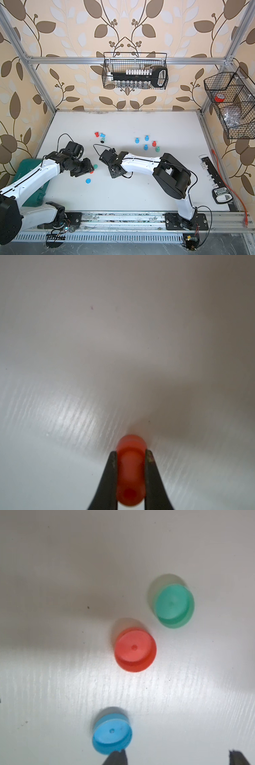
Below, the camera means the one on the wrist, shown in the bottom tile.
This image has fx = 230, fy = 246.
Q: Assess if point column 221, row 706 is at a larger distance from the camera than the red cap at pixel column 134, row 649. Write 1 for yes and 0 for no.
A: 1
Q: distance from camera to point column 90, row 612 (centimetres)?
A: Close to 14cm.
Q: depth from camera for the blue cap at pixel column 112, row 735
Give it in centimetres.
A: 16cm.
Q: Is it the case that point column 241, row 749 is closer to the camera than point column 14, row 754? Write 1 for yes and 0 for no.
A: 0
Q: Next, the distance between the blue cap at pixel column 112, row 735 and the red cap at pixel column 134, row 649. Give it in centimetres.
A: The distance is about 6cm.
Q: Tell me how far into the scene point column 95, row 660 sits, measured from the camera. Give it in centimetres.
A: 15cm, roughly.
